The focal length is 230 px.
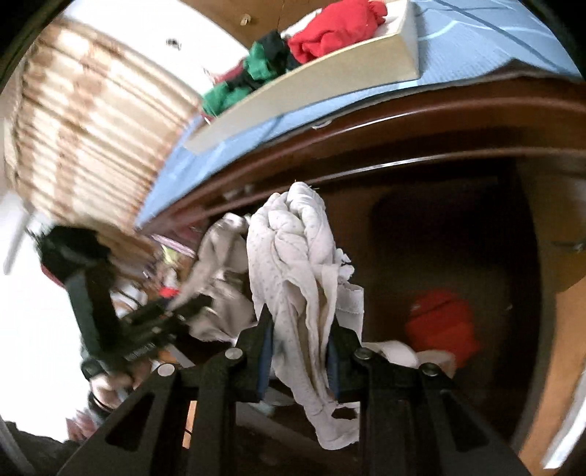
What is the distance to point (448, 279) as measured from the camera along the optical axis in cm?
16.2

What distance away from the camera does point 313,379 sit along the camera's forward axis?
8.8 centimetres

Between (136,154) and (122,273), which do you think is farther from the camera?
(122,273)

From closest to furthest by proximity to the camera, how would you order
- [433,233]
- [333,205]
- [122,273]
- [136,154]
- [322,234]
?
[322,234] < [433,233] < [333,205] < [136,154] < [122,273]

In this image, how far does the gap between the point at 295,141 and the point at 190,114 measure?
1.626m

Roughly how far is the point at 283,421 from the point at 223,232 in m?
0.214

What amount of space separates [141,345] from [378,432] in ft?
0.675

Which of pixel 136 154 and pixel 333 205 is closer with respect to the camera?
pixel 333 205

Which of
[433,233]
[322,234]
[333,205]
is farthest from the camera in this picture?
[333,205]

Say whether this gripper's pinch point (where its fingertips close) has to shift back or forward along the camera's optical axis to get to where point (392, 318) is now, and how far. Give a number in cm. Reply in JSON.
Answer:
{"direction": "forward", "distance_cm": 5.4}

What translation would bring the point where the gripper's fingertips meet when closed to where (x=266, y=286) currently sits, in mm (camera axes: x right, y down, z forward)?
(-15, -21, -28)

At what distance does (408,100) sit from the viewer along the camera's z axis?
0.265 ft

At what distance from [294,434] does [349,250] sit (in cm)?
19.7

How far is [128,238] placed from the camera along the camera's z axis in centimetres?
231.2

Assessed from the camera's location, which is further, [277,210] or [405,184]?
[405,184]

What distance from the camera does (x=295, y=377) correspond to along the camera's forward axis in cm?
8.6

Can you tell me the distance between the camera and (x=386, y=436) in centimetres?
3.8

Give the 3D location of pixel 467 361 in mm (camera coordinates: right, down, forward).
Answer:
(138, 88, 128)

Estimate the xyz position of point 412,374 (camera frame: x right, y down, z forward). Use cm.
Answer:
(4.1, 4.3, 6.4)

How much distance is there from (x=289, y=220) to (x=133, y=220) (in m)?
2.687

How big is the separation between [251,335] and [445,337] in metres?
0.153

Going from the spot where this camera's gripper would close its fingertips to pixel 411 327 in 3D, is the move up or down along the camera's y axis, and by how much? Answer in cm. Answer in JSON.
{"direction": "down", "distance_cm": 2.7}

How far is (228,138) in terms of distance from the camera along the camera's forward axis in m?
0.190

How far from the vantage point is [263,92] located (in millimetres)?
121

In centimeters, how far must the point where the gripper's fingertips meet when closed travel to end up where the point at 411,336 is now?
10.6

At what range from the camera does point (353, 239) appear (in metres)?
0.244

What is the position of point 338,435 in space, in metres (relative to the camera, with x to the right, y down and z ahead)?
(0.020, 0.085, 0.079)
